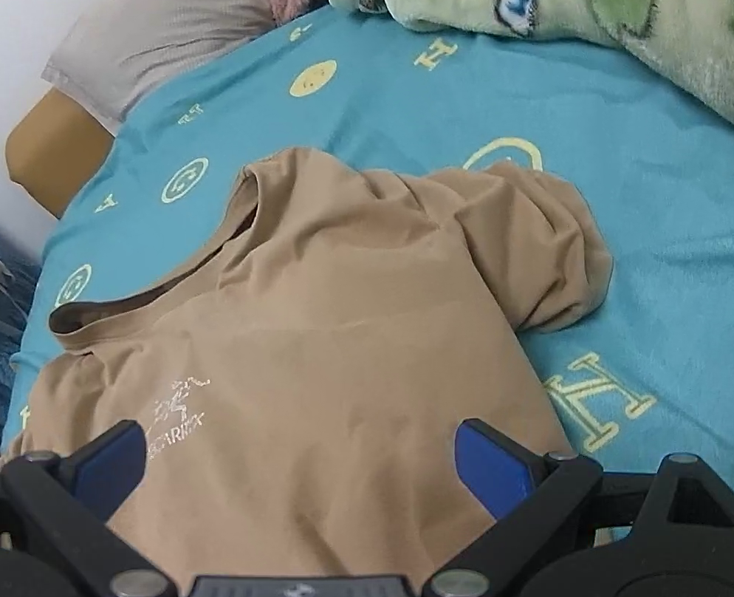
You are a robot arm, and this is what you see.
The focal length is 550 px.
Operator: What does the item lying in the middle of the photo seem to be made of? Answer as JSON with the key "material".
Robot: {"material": "fabric"}
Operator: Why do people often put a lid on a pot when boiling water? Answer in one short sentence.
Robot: A lid keeps the heat in, so the water boils faster.
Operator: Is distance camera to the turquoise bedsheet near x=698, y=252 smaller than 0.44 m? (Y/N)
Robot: Y
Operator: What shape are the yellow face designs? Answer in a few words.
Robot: Round, like circles
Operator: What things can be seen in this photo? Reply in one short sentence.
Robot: There is a tan T-shirt, a turquoise bedsheet, a grey pillow, a pale green blanket and a black and blue gripper.
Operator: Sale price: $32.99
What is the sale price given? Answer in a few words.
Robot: $32.99
